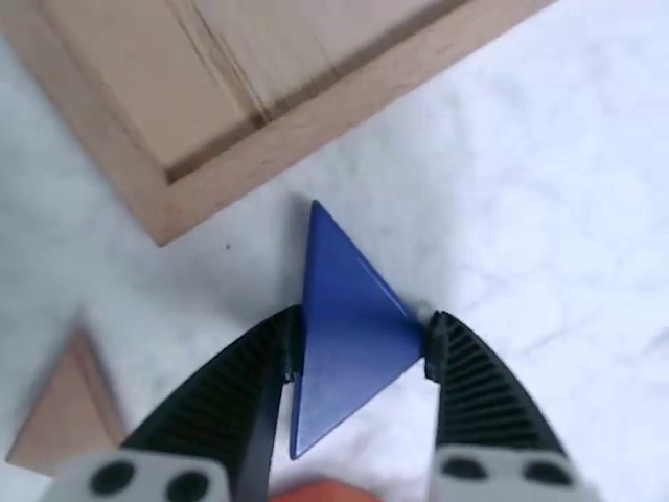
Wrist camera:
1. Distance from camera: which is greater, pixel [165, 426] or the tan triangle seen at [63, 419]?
The tan triangle seen at [63, 419] is the more distant one.
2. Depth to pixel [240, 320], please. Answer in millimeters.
120mm from the camera.
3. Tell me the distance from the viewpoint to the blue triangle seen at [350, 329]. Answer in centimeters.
It's roughly 11.6cm from the lens.
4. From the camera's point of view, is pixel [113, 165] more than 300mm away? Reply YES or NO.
NO
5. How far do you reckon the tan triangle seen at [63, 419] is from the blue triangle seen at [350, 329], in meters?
About 0.073m, straight-line.
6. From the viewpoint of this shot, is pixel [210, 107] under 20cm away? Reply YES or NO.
YES
